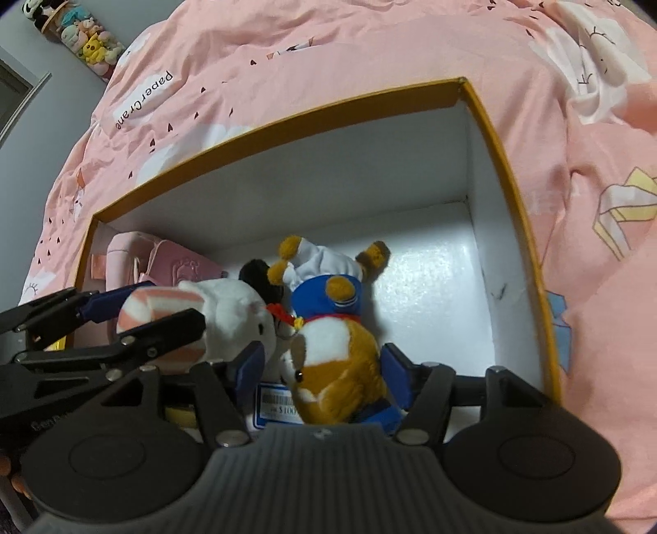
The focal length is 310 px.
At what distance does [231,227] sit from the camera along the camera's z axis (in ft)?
0.798

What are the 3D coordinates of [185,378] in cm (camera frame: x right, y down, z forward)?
(-4.3, 3.2, 8.5)

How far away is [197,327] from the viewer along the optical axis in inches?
6.05

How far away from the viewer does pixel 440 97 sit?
0.410ft

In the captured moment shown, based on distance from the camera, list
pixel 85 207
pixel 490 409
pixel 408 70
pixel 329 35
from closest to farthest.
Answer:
pixel 490 409 → pixel 408 70 → pixel 329 35 → pixel 85 207

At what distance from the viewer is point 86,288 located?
0.199m

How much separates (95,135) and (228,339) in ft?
2.489

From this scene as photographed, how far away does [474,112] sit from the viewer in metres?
0.119

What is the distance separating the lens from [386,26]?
31.8cm

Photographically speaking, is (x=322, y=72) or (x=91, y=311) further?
(x=322, y=72)

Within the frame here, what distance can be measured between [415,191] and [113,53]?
228.8 centimetres

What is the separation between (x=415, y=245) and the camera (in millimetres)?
217

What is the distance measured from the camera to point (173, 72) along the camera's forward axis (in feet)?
1.512

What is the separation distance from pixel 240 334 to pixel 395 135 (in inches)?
5.79

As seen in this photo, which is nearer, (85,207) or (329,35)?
(329,35)

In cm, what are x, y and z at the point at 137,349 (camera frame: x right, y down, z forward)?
(-8.8, 3.4, 12.2)

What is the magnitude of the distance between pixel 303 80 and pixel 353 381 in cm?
29.3

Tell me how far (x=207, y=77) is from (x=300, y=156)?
1.394 ft

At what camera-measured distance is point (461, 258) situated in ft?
0.667

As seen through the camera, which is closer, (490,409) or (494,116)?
(490,409)

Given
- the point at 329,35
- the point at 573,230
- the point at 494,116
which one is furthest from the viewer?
the point at 329,35

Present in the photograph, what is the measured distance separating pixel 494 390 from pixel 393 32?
0.358m

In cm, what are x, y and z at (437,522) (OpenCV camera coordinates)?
(1.7, 3.8, 3.3)
